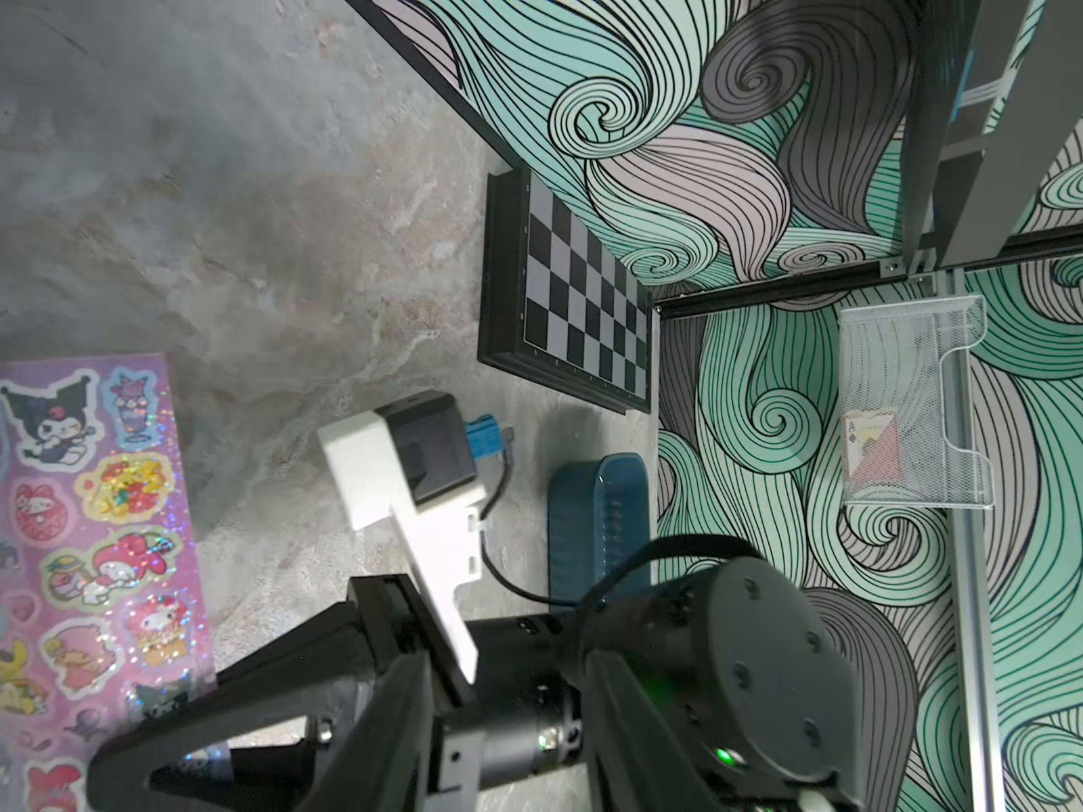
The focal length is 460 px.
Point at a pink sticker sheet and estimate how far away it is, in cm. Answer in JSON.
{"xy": [63, 528], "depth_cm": 12.3}
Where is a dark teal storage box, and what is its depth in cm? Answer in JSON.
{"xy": [618, 497], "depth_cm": 61.7}
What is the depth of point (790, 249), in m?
0.712
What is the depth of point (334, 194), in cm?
31.8
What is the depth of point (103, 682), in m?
0.129
